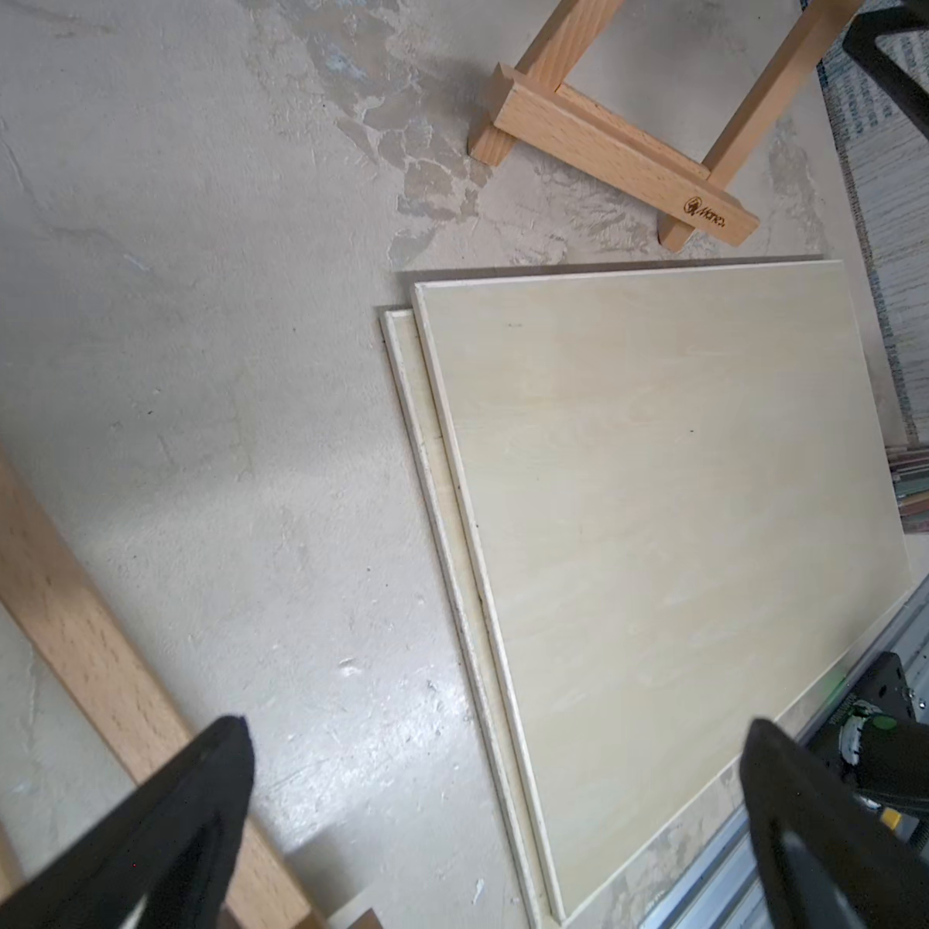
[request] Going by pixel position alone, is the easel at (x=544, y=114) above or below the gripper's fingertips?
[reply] Above.
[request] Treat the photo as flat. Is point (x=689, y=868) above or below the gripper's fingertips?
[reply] Below.
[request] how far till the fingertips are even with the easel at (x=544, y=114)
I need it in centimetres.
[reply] Approximately 24.1 centimetres.
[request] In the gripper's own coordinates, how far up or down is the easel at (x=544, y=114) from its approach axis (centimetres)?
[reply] Up: 11.2 centimetres.
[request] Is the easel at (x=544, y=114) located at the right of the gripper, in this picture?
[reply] Yes.
